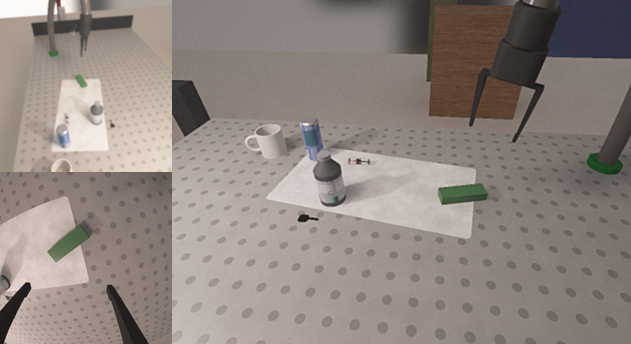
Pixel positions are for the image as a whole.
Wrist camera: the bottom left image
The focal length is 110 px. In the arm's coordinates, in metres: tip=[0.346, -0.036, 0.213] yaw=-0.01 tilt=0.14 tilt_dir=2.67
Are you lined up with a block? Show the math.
Block: pixel (68, 243)
Going straight down, the gripper lands at: (83, 247)
Error right in the image ~ -0.038 m
Error up in the image ~ 0.015 m
Image right, in the arm's axes = (cos(yaw), sin(yaw)) = (cos(-0.01), sin(-0.01)) = (1.000, -0.010)
Image up, in the arm's axes = (-sin(yaw), cos(yaw)) = (0.010, 1.000)
Move = error right * image right + error up * image up = -0.038 * (1.000, -0.010) + 0.015 * (0.010, 1.000) = (-0.038, 0.015) m
Goal = tip + move = (0.346, -0.036) + (-0.038, 0.015) = (0.308, -0.021) m
Distance to move = sqrt((-0.038)**2 + 0.015**2) = 0.041 m
Lined up (within 0.02 m)? 0.041 >= 0.02, so no
